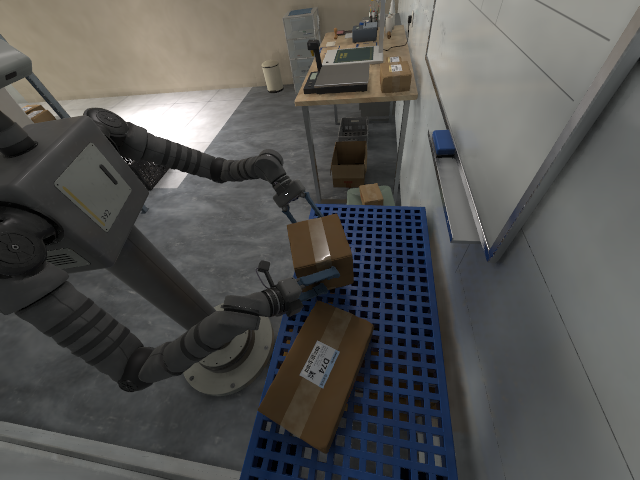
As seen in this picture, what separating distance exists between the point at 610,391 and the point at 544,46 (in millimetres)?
457

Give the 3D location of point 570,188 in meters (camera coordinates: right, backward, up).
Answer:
(0.326, -0.343, 0.067)

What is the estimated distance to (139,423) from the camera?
4.501ft

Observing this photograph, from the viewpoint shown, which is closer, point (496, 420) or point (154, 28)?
point (496, 420)

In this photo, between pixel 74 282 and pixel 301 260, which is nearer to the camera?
pixel 301 260

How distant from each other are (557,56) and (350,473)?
2.863 feet

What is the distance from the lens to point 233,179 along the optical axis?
1.004 meters

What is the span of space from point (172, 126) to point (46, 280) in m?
3.867

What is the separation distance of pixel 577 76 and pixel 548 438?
0.477 metres

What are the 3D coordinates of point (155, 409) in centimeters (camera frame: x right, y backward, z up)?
(-87.8, -140.5, -90.5)

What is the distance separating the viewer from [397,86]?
4.902 ft

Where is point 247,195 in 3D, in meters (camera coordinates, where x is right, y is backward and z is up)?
(-0.684, -2.485, 0.420)

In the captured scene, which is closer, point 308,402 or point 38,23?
point 308,402

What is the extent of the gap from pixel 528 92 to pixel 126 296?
2365mm

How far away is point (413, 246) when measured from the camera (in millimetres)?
1007

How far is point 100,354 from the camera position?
0.571 m

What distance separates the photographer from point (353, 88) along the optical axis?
1.558 metres

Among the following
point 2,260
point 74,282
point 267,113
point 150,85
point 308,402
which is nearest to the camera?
point 2,260

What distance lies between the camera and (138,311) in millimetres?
1808

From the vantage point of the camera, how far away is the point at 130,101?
4.506 meters

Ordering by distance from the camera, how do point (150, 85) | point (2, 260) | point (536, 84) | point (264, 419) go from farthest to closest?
1. point (150, 85)
2. point (264, 419)
3. point (2, 260)
4. point (536, 84)

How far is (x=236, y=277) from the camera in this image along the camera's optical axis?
6.217ft

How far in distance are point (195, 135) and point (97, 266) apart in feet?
10.643
